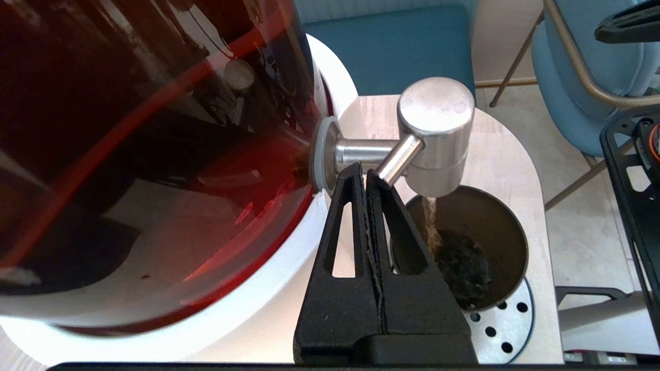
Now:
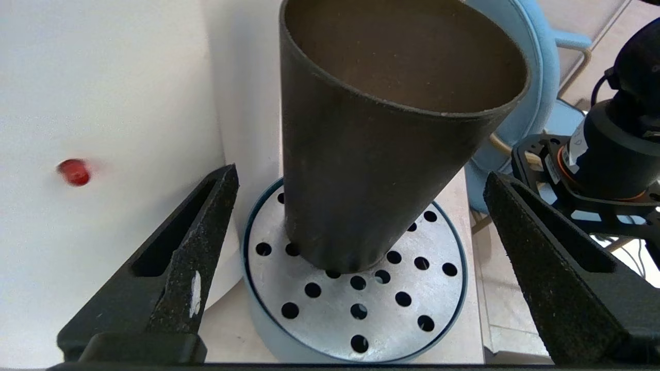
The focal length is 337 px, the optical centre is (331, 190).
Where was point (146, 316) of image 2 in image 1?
on the gripper
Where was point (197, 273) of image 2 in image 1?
on the gripper
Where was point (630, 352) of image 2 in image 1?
on the gripper
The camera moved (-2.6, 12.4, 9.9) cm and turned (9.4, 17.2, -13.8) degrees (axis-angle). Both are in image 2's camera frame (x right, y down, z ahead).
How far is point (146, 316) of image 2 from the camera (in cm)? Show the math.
Same point in image 1: it moves with the camera, so can't triangulate
Depth by eye ≈ 6.7 cm
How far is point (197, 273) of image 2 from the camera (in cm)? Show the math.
Same point in image 1: it moves with the camera, so can't triangulate
Depth by eye ≈ 9.2 cm
